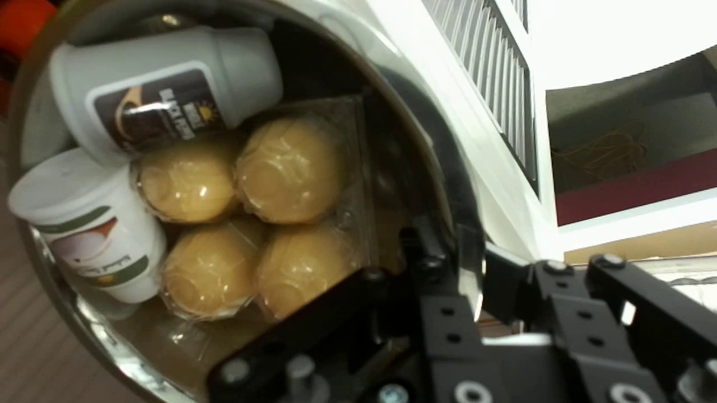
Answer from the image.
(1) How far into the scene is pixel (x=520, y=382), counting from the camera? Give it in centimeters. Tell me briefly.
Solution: The depth of pixel (x=520, y=382) is 8.6 centimeters.
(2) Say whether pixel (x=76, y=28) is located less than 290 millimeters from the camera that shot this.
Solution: yes
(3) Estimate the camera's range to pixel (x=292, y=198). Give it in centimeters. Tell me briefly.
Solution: The camera sees pixel (x=292, y=198) at a depth of 17.0 centimeters.
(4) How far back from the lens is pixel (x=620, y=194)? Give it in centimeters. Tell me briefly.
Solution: The z-distance from the camera to pixel (x=620, y=194) is 93.2 centimeters.
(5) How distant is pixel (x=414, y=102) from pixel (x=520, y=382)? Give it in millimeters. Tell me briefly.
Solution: A string stretched from pixel (x=520, y=382) to pixel (x=414, y=102) would measure 91 millimeters.
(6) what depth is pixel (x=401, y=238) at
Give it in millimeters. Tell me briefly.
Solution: Seen from the camera, pixel (x=401, y=238) lies at a depth of 159 millimeters.
